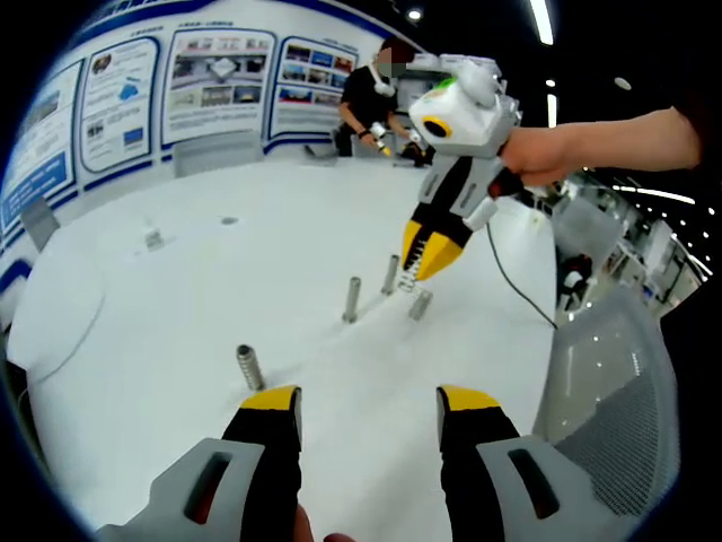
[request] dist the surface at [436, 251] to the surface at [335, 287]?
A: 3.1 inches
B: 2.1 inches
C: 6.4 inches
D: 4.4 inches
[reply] C: 6.4 inches
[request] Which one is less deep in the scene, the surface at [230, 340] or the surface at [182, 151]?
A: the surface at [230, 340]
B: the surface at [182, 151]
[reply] A: the surface at [230, 340]
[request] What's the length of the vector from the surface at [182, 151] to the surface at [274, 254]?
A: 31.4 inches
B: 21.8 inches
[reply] A: 31.4 inches
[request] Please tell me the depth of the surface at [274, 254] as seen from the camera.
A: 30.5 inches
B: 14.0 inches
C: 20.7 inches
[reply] B: 14.0 inches
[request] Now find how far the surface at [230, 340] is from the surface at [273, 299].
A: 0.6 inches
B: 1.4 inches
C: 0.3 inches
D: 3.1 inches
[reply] D: 3.1 inches
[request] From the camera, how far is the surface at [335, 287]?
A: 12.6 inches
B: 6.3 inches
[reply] A: 12.6 inches
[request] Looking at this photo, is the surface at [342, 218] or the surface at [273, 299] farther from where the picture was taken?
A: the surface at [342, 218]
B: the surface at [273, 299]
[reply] A: the surface at [342, 218]
